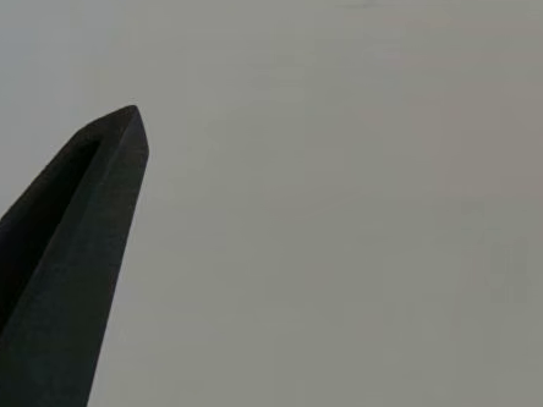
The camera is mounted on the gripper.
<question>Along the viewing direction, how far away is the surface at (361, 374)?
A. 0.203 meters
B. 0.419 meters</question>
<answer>A.</answer>
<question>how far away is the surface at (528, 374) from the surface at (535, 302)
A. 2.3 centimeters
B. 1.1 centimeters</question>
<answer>A.</answer>
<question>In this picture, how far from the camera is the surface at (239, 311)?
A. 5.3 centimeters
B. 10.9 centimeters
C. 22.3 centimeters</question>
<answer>C.</answer>
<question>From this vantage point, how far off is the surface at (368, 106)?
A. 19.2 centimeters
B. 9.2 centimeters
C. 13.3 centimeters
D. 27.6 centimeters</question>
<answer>D.</answer>
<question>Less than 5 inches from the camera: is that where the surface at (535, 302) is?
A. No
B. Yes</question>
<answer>A.</answer>
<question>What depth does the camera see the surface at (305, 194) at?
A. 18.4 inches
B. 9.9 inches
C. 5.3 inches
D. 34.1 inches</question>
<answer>B.</answer>
